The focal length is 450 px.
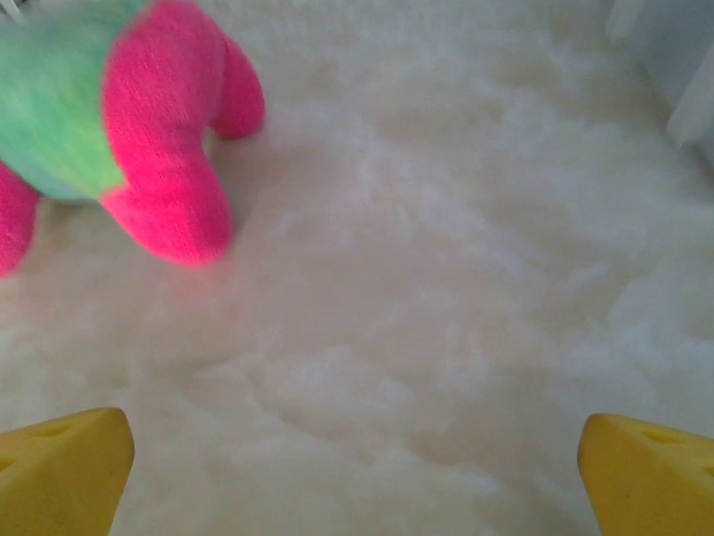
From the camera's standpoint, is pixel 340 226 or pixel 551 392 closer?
pixel 551 392

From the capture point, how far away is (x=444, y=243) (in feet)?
0.575

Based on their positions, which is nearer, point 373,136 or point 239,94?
point 239,94

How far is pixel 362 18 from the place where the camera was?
29.6 cm

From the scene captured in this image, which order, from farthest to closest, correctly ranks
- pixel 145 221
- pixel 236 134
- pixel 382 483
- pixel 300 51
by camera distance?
pixel 300 51 → pixel 236 134 → pixel 145 221 → pixel 382 483

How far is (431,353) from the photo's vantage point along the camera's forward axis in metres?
0.147

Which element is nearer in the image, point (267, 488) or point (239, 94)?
point (267, 488)

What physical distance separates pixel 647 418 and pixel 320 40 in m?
0.263

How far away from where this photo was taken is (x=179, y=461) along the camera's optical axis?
130mm

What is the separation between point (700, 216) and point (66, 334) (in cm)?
24.2

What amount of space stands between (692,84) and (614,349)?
125 millimetres

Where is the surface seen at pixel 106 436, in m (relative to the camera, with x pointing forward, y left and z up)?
(0.085, 0.048, -0.032)

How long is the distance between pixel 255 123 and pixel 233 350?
0.119 meters

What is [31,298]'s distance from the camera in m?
0.171

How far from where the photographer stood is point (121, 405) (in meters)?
0.142

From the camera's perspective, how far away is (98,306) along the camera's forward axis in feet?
0.547

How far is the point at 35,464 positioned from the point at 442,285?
0.415 feet

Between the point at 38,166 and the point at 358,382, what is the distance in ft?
0.417

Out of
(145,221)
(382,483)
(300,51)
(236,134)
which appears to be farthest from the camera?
(300,51)

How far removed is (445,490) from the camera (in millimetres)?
122

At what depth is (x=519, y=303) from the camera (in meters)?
0.157

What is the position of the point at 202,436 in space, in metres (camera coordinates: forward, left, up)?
(0.135, 0.046, -0.051)

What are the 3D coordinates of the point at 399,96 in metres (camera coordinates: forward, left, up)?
(0.239, -0.022, 0.091)
